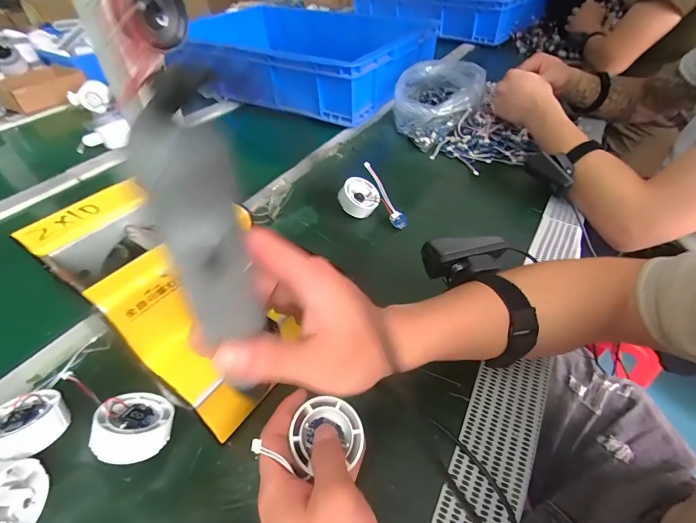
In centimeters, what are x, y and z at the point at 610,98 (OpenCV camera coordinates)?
(54.5, -33.8, 72.9)

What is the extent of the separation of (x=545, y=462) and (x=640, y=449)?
102 mm

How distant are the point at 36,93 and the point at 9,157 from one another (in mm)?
157

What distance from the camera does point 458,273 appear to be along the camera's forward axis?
293 millimetres

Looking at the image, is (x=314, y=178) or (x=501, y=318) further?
(x=314, y=178)

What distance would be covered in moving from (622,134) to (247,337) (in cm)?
122.0

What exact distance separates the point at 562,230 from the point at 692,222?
0.14 meters

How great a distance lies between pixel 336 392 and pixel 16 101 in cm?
102.4

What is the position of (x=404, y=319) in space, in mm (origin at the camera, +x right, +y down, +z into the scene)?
(39, 40, 246)

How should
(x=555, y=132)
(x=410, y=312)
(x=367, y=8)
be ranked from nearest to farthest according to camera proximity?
(x=410, y=312) < (x=555, y=132) < (x=367, y=8)

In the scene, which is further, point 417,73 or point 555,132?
point 417,73

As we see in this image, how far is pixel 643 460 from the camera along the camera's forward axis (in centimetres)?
39.6

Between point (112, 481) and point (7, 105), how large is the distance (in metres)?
0.97

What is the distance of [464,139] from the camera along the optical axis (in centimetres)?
64.9

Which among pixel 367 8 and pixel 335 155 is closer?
pixel 335 155

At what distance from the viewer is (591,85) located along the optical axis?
71.7cm

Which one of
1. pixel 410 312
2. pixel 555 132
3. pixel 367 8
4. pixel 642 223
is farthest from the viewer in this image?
pixel 367 8

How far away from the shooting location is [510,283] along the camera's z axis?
11.15 inches

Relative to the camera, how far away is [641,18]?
32.92 inches

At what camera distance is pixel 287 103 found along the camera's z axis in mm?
757

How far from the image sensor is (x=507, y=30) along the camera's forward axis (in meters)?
1.16

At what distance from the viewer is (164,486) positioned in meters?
0.27

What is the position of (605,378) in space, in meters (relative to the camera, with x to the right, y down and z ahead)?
(0.333, 0.151, 0.453)
